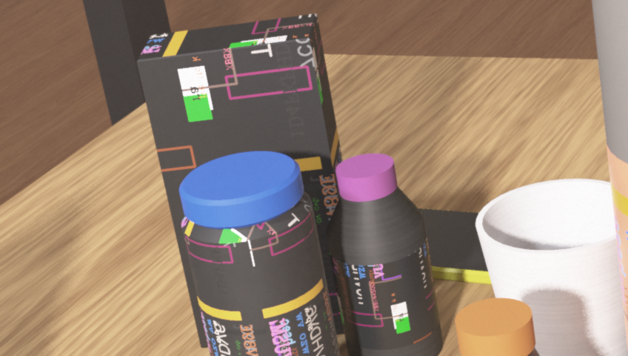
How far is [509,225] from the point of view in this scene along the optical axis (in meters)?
0.78

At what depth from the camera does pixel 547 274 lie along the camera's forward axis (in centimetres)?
71.9

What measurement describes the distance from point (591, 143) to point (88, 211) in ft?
1.13

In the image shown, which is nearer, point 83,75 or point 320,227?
point 320,227

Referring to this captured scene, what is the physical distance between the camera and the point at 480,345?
614 mm

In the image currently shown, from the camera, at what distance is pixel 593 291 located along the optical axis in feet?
2.37

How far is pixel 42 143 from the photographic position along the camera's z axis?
3165 millimetres

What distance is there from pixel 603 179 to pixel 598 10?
38.1 cm

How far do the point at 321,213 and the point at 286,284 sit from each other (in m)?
0.10

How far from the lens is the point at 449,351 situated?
84.6cm

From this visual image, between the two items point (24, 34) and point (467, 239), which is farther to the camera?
point (24, 34)

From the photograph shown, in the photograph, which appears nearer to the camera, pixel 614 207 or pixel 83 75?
pixel 614 207

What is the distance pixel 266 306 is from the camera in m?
0.76

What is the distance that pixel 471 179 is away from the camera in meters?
1.04

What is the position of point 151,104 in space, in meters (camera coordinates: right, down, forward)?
(-0.085, -0.038, 0.835)

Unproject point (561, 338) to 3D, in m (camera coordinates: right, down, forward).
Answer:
(0.114, 0.074, 0.736)

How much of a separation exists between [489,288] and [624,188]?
0.25m
